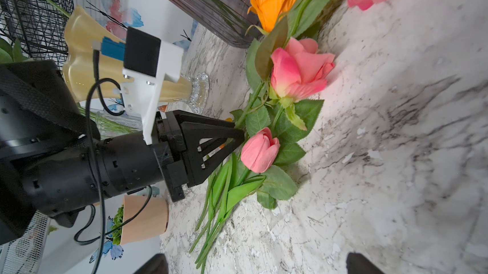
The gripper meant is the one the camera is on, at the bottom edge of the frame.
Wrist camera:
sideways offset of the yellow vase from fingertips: 0.259m left.
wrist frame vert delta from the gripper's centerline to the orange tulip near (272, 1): 0.134m up.
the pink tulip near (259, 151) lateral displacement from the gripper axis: 0.006m right.
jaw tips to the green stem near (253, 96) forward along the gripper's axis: 0.157m.
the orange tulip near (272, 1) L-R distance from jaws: 0.018m right.
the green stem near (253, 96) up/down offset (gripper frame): 0.049m up.
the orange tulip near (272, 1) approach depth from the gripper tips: 0.178m.
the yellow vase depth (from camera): 0.291m.
